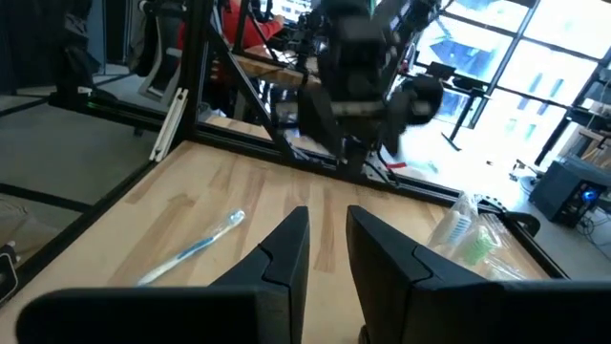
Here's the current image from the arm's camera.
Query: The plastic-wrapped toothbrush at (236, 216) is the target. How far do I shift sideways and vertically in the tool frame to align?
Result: 11.2 centimeters to the left, then 17.3 centimeters down.
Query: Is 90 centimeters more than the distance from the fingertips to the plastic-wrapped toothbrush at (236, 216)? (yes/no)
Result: Yes.
